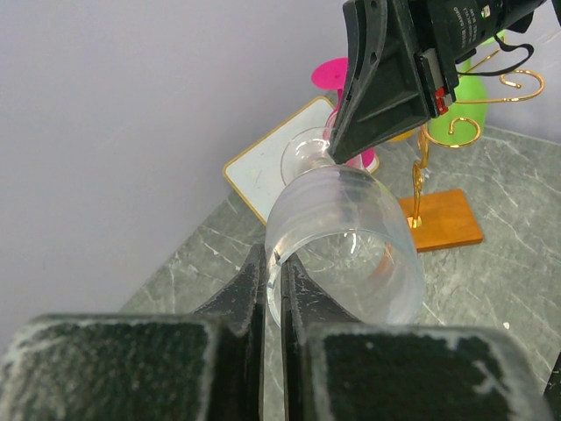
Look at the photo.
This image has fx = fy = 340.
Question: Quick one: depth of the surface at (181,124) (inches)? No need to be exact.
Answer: around 27 inches

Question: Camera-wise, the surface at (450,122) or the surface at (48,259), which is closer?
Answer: the surface at (450,122)

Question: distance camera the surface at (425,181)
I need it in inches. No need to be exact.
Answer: around 29 inches

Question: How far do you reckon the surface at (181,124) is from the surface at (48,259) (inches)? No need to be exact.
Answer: around 13 inches

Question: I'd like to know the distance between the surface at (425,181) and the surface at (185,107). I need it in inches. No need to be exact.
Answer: around 21 inches

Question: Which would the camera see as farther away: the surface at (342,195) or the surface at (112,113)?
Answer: the surface at (112,113)

